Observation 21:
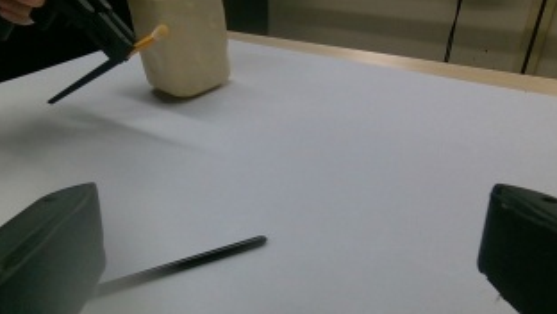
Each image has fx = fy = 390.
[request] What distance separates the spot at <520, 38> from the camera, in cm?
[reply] 134.7cm.
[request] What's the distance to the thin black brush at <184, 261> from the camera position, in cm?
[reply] Roughly 22.8cm.
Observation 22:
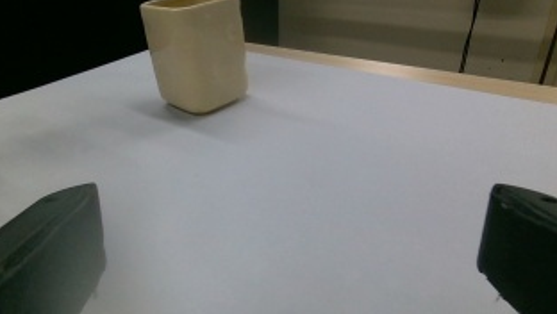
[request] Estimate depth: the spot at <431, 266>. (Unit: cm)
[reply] About 21.8cm from the camera.
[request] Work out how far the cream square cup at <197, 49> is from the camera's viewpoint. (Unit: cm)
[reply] 37.4cm.
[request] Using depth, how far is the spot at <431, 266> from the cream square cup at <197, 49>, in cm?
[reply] 28.0cm
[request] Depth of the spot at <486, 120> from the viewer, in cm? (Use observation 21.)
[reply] Roughly 35.5cm from the viewpoint.
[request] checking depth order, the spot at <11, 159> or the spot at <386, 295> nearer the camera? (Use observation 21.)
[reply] The spot at <386, 295> is closer.
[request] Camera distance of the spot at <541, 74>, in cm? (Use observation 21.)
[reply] Somewhere near 137.2cm.
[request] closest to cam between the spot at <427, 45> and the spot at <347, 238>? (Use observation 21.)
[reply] The spot at <347, 238>, by the look of it.
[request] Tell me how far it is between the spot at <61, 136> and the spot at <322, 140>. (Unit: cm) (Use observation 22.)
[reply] I'd say 27.2cm.
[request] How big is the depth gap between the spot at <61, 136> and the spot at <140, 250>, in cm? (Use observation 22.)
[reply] About 15.4cm.
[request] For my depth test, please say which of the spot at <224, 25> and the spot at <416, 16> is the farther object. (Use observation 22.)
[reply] the spot at <416, 16>
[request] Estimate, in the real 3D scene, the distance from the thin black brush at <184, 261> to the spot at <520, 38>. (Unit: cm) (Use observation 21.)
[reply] About 148.3cm.
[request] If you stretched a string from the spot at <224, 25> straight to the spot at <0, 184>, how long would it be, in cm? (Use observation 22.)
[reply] roughly 25.1cm
